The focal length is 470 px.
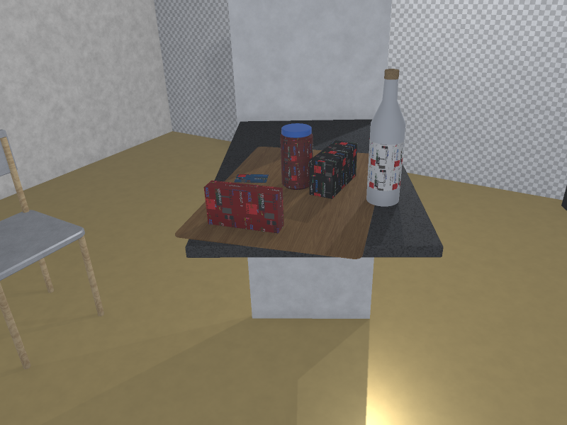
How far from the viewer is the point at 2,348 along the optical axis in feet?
6.742

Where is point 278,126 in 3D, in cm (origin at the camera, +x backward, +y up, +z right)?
(-168.4, 30.8, -1.6)

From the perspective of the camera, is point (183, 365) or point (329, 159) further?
point (183, 365)

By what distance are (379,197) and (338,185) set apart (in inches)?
4.52

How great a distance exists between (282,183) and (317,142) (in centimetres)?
36.1

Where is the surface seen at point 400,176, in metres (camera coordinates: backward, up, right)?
(-1.076, 0.083, 0.266)

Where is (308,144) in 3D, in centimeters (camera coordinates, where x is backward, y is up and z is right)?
(-114.1, 16.5, 6.1)

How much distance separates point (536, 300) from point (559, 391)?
1.844 feet

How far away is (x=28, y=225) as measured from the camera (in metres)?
2.079

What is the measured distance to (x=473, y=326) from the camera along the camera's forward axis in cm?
208.6

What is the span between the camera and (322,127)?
5.426 feet

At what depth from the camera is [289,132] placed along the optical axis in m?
1.124

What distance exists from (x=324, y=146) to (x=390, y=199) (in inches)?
17.44

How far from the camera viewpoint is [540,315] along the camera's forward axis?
2.140 metres

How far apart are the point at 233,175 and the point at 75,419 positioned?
113.6cm

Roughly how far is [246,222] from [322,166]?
0.783 feet

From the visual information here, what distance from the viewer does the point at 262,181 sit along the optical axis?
1.241 meters

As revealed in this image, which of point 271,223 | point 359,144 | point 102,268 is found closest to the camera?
point 271,223

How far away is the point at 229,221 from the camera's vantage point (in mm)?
1021

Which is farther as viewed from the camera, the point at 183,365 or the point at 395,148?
the point at 183,365

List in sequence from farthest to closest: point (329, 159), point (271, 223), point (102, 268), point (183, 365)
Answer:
point (102, 268) > point (183, 365) > point (329, 159) > point (271, 223)

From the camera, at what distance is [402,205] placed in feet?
3.616
